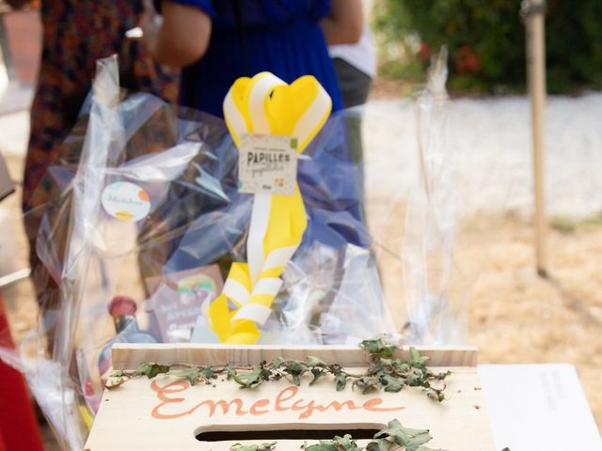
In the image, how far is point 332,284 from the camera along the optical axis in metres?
1.16

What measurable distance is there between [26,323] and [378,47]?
12.9 ft

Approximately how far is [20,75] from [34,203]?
4.36m

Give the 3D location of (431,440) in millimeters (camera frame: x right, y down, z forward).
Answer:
(134, 221, 804)

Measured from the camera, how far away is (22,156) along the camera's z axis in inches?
176

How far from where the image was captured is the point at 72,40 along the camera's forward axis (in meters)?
1.91

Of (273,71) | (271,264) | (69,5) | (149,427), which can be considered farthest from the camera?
(69,5)

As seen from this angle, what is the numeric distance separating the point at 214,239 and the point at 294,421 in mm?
409

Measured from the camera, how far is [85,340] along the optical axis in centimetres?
110

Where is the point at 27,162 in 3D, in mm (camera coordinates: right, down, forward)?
(-684, -159, 1952)

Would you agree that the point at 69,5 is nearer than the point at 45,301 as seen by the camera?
No

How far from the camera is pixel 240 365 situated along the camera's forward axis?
0.92m

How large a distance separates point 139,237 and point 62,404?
0.26 m

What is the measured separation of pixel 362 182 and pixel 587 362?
151 cm

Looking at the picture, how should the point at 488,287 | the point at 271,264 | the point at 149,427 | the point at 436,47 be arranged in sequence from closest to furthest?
the point at 149,427
the point at 271,264
the point at 488,287
the point at 436,47

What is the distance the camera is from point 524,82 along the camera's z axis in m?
5.20

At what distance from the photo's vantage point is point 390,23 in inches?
221

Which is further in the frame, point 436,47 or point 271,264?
point 436,47

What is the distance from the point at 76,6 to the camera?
1.89 meters

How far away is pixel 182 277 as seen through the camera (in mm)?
1162

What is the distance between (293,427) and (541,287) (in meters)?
2.22

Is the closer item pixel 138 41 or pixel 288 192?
pixel 288 192

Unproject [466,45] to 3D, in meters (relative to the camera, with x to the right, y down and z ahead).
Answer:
(1.10, -1.20, 5.18)
